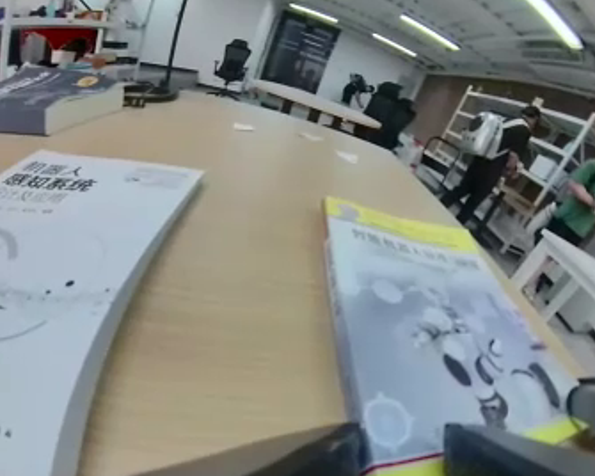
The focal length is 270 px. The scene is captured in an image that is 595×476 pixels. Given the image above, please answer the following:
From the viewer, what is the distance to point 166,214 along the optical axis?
195 millimetres

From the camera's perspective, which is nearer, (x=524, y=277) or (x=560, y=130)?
(x=524, y=277)

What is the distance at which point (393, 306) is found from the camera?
0.158 m

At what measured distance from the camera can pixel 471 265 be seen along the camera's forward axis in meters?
0.232

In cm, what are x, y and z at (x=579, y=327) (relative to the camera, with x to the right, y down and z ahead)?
(255.2, 73.3, 145.1)

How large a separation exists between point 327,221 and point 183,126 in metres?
0.325

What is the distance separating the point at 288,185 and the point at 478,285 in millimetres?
236

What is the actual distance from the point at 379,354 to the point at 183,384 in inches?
3.73

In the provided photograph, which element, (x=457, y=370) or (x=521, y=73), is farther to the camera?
(x=521, y=73)

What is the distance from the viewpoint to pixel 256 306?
6.22 inches

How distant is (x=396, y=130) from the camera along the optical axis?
3.571 m

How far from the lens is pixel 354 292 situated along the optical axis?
0.538ft

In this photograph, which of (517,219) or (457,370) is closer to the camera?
(457,370)

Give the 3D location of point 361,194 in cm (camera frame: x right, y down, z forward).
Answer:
(8.7, -6.3, 37.7)

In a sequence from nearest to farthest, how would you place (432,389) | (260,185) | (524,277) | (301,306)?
(432,389) → (301,306) → (260,185) → (524,277)

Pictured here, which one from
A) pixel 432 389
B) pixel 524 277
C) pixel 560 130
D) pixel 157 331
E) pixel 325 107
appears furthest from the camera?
pixel 560 130

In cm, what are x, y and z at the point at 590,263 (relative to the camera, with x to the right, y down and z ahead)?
(127.2, 4.3, 72.3)

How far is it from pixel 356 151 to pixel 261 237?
478 millimetres

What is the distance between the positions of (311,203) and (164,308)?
0.637 ft

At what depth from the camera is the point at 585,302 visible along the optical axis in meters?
1.452

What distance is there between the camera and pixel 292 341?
14.0 cm

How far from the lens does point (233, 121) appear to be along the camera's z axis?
1.761 ft

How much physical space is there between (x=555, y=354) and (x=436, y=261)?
163 millimetres
